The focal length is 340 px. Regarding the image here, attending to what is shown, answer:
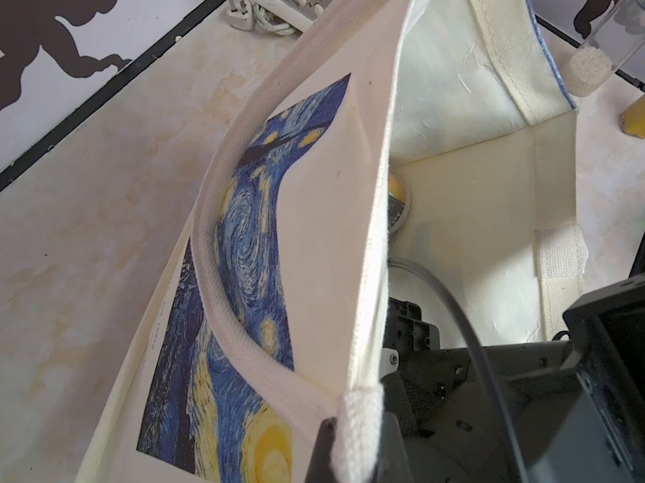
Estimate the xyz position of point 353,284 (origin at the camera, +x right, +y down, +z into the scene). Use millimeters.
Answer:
(10, 12, 100)

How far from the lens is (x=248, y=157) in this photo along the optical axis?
0.212m

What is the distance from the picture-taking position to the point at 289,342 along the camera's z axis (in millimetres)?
127

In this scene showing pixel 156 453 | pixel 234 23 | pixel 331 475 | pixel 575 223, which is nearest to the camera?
pixel 331 475

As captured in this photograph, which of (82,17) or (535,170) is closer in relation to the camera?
(535,170)

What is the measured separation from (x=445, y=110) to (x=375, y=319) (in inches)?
9.99

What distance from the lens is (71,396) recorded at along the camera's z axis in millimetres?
363

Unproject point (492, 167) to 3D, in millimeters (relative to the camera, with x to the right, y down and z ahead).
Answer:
(154, -63, 298)

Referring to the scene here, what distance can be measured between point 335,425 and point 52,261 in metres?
0.444

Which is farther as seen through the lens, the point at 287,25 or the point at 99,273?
the point at 287,25

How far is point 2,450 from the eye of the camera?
1.136 ft

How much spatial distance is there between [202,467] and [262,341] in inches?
3.40

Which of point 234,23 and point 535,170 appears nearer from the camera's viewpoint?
point 535,170

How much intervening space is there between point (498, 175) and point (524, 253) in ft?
0.226

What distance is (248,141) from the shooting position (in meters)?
0.218

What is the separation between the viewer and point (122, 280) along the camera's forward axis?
0.401 m

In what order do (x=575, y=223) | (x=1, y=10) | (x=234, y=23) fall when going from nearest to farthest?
(x=575, y=223) < (x=1, y=10) < (x=234, y=23)

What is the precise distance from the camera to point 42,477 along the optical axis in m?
0.341

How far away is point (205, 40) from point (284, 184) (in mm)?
448

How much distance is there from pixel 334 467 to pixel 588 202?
22.11 inches

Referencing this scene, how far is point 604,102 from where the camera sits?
52.9 centimetres

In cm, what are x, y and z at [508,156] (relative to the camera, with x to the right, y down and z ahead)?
(16.4, -7.0, 28.9)

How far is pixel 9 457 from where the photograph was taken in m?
0.345
